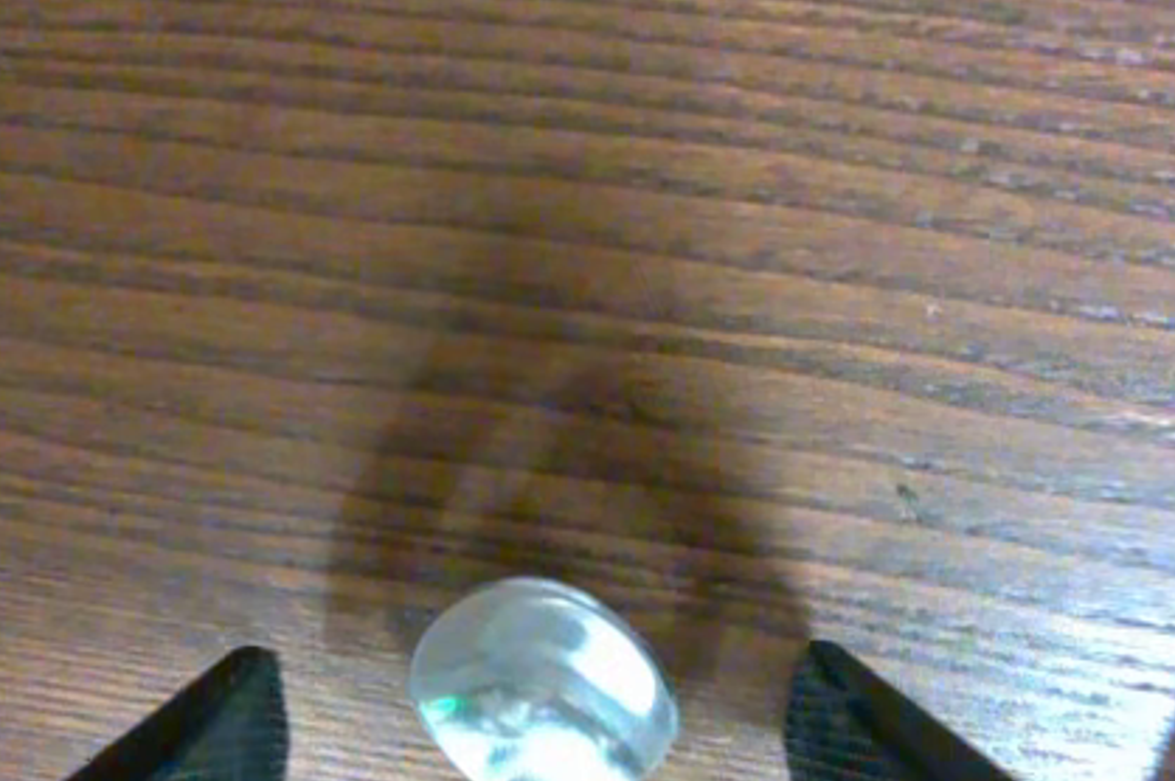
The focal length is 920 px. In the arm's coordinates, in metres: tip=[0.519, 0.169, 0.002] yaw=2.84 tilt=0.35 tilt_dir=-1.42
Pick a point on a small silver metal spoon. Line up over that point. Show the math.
Small silver metal spoon: at (541, 686)
Where the gripper would land: (532, 692)
Error right in the picture ≈ 0.002 m
Error up in the picture ≈ 0.006 m
Picture right, in the arm's axes = (cos(yaw), sin(yaw)) = (cos(2.84), sin(2.84)) = (-0.955, 0.297)
Picture up, in the arm's axes = (-sin(yaw), cos(yaw)) = (-0.297, -0.955)
Move = error right × picture right + error up × picture up = 0.002 × (-0.955, 0.297) + 0.006 × (-0.297, -0.955) = (-0.004, -0.005) m
Target = tip + move = (0.519, 0.169) + (-0.004, -0.005) = (0.515, 0.164) m
Distance to move = √((-0.004)² + (-0.005)²) = 0.006 m
Lined up before the move (within 0.02 m)? 0.006 < 0.02, so yes
